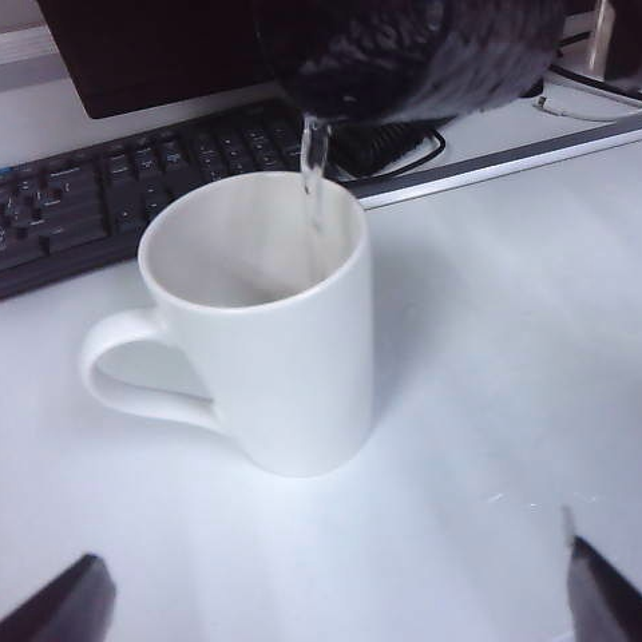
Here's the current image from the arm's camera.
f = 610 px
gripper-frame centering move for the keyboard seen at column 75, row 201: 211 mm left and 50 mm down.
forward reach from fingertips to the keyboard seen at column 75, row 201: 339 mm.
